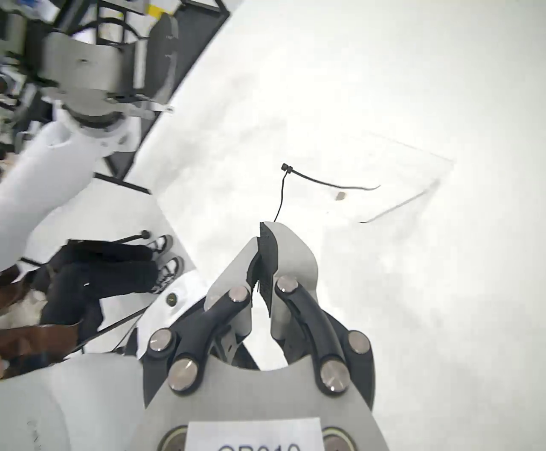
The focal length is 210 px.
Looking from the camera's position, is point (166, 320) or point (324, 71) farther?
point (166, 320)

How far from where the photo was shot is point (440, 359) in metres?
0.20

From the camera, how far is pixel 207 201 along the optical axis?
36.1cm

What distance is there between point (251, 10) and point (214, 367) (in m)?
0.57

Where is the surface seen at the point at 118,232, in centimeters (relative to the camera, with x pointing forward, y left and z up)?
(132.3, 99.0, -6.9)

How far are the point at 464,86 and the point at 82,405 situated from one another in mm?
679

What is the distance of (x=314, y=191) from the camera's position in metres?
0.28

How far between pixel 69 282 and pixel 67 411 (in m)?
0.62

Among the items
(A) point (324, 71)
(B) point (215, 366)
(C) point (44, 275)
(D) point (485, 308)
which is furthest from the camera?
(C) point (44, 275)

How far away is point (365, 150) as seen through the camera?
0.861 ft

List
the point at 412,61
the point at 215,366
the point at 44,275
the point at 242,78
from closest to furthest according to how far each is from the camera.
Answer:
1. the point at 215,366
2. the point at 412,61
3. the point at 242,78
4. the point at 44,275

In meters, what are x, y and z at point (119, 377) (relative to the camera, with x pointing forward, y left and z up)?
(0.362, 0.279, -0.287)

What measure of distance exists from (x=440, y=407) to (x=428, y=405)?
1.3 cm

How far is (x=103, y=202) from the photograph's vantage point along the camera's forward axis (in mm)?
1469

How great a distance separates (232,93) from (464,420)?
21.64 inches

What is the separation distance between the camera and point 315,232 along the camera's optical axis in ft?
0.91

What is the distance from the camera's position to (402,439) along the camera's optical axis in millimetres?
204

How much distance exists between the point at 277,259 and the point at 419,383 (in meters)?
0.25

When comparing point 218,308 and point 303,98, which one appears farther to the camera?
point 303,98

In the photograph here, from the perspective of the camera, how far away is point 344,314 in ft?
0.81

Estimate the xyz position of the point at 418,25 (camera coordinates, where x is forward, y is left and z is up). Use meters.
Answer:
(0.251, -0.207, 0.273)

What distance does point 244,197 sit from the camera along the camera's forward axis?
331mm

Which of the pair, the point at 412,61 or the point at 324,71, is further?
the point at 324,71
